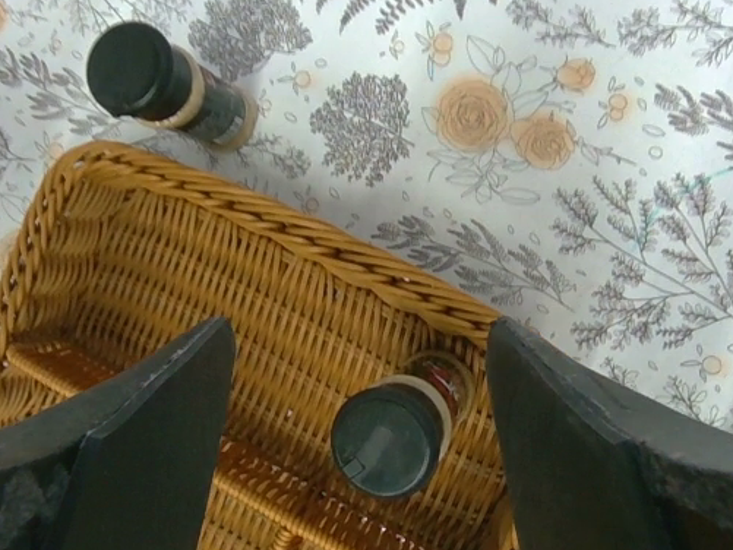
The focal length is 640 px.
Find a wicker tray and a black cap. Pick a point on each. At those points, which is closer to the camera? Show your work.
Wicker tray: at (158, 249), depth ≈ 36.7 cm
Black cap: at (386, 424), depth ≈ 22.9 cm
Depths: 22.9 < 36.7
Answer: black cap
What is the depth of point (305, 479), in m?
0.341
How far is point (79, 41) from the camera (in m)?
0.392
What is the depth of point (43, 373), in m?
0.317
